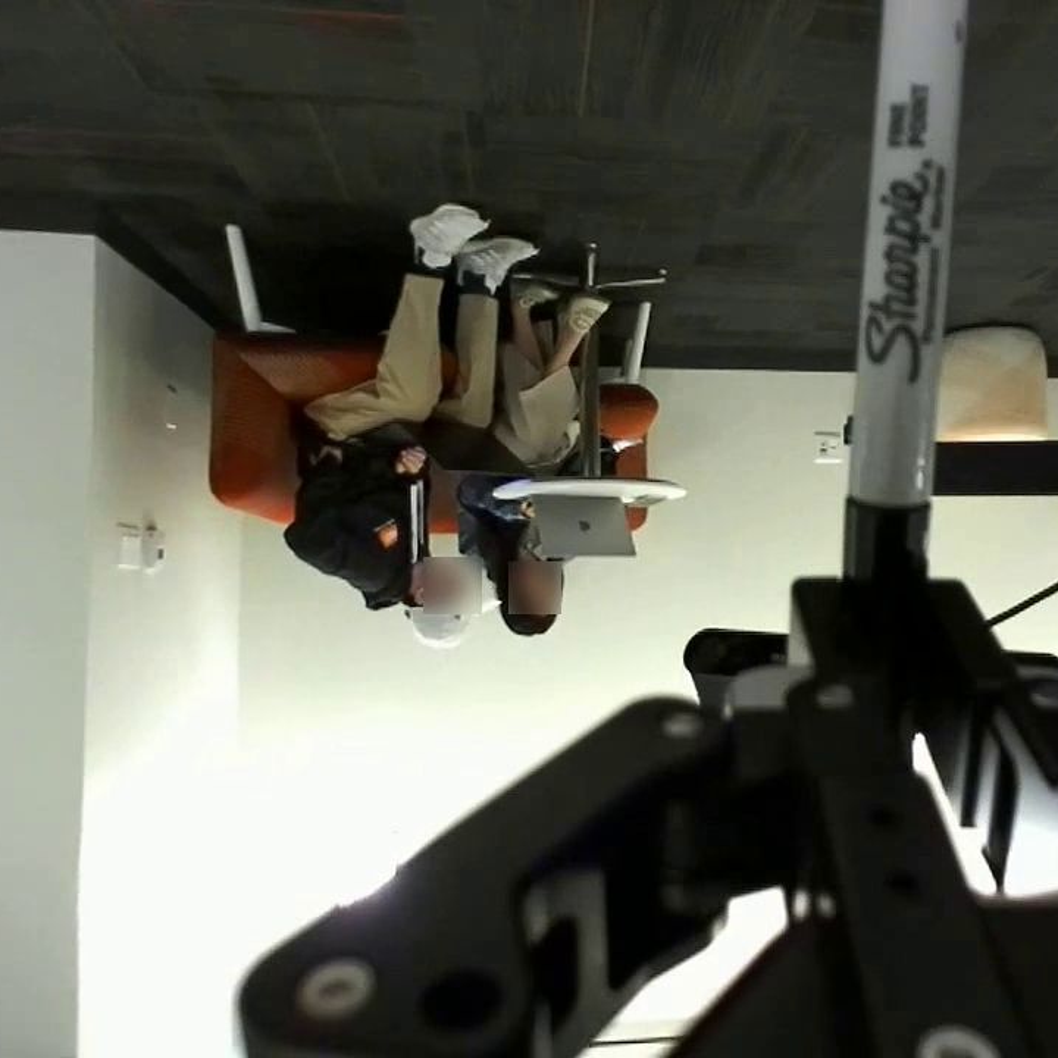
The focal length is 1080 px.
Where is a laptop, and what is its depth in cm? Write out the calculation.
Pixel: (584, 531)
Edge pixels: (535, 526), (628, 526)
Span in pixels = 628 - 535 = 93 px
Actual span ~ 32.4 cm
Depth = focal length * actual span / span in pixels = 1080 * 32.4 / 93 = 376.3 cm
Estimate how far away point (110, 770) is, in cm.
309.4
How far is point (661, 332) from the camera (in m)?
4.44
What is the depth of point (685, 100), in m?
2.41
